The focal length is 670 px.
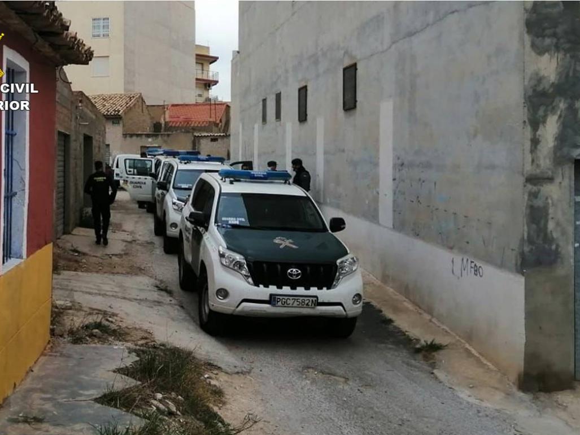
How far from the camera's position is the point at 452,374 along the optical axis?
7554mm

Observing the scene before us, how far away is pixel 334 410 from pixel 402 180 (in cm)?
496

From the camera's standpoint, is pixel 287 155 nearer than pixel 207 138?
Yes

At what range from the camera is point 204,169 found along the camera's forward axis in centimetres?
1567

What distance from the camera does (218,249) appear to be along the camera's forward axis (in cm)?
808

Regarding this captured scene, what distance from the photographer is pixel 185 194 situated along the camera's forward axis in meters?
14.3

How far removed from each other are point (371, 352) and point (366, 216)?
176 inches

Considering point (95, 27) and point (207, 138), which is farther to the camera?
point (95, 27)

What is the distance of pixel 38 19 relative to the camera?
200 inches

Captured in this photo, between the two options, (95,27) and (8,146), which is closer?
(8,146)

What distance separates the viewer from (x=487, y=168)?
768cm

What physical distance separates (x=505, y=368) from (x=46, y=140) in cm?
531

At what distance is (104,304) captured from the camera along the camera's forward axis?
8872 mm

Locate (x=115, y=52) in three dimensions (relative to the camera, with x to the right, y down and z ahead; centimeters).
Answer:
(-1291, -1222, 4959)

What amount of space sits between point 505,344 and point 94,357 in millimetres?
4266

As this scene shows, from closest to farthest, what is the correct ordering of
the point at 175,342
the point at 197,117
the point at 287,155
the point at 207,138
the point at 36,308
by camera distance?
1. the point at 36,308
2. the point at 175,342
3. the point at 287,155
4. the point at 207,138
5. the point at 197,117

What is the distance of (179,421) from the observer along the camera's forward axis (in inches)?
205

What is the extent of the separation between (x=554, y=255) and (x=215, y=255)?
3772mm

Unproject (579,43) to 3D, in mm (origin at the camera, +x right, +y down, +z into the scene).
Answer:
(2946, -1773, 6953)

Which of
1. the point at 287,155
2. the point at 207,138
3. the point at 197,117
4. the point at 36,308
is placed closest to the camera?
the point at 36,308

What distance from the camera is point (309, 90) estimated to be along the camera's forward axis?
16.7 meters

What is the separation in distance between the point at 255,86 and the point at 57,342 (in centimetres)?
1837

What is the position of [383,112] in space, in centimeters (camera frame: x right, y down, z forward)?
(157, -175, 1134)
